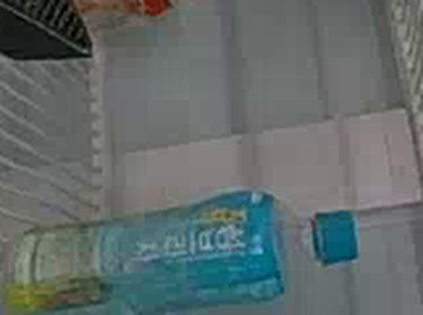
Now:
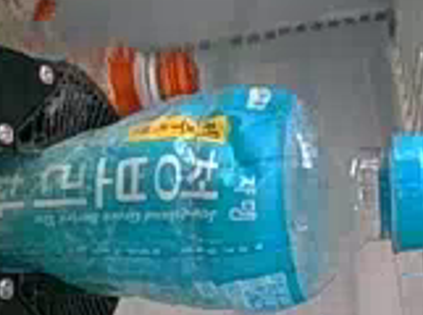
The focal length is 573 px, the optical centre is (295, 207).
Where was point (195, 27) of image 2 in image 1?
out of view
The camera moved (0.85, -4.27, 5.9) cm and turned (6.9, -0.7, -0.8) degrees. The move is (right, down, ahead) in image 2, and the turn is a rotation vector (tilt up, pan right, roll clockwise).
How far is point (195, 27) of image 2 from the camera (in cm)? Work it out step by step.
Same point in image 1: out of view, so can't triangulate
Estimated depth ≈ 48.2 cm
